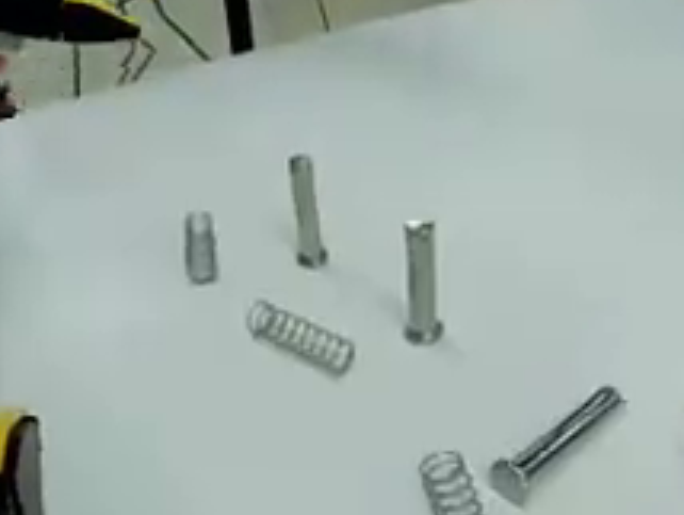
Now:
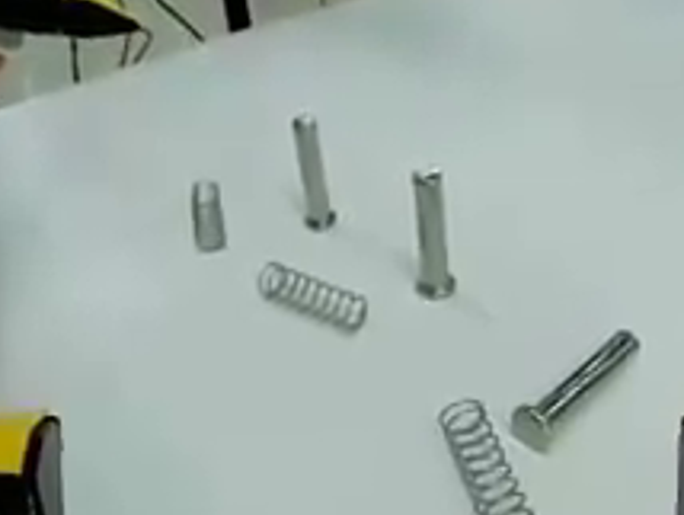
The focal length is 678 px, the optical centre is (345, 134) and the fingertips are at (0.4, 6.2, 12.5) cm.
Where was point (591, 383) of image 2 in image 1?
[572, 438]
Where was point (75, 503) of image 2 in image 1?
[55, 510]
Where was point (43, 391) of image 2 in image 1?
[26, 403]
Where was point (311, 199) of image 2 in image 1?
[304, 237]
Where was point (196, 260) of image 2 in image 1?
[187, 291]
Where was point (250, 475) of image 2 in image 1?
[234, 512]
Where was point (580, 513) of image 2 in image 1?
out of view
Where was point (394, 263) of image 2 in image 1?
[383, 307]
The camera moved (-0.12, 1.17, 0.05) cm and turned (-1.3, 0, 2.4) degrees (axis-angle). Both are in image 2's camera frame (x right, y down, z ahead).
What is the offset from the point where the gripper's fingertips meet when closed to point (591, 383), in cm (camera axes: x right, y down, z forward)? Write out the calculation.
In image 1: (572, 438)
Lens distortion: too large to triangulate
Depth by eye ≈ 21.8 cm
Right of the camera ≈ 8.7 cm
Down from the camera ≈ 8.8 cm
Offset = (right, down, depth) - fingertips = (8.7, 8.8, 21.8) - (0.4, 6.2, 12.5) = (8.3, 2.6, 9.3) cm
Between the fingers? no
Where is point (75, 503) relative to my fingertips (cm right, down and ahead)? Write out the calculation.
In image 1: (55, 510)
Lens distortion: too large to triangulate
Depth by eye ≈ 19.6 cm
Right of the camera ≈ -9.4 cm
Down from the camera ≈ 12.8 cm
Offset = (right, down, depth) - fingertips = (-9.4, 12.8, 19.6) - (0.4, 6.2, 12.5) = (-9.8, 6.6, 7.1) cm
Between the fingers? no
